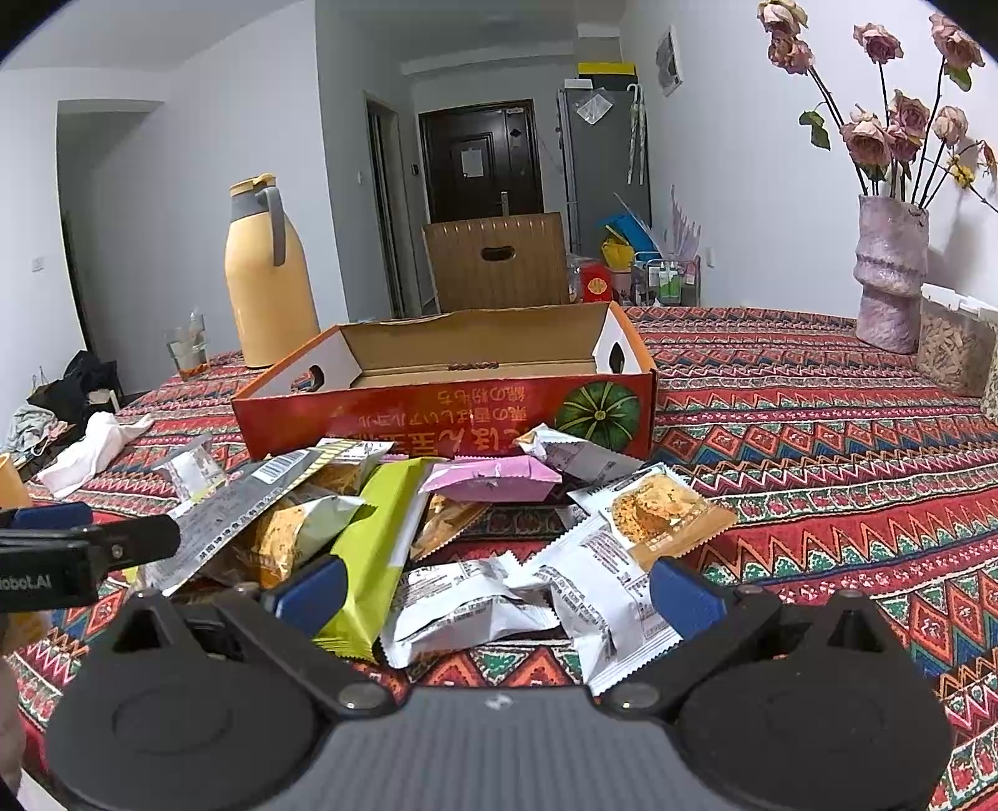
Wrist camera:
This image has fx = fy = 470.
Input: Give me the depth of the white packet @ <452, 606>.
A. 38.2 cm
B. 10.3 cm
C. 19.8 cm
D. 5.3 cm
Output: C.
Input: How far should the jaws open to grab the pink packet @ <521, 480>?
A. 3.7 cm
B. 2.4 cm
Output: B.
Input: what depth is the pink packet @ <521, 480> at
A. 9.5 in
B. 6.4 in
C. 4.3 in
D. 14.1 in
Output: A.
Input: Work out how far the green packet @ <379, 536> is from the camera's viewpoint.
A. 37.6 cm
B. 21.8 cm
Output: B.
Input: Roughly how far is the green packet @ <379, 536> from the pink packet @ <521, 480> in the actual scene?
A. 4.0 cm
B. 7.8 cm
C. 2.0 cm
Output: B.
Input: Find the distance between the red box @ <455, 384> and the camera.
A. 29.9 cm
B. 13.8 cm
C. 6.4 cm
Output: A.
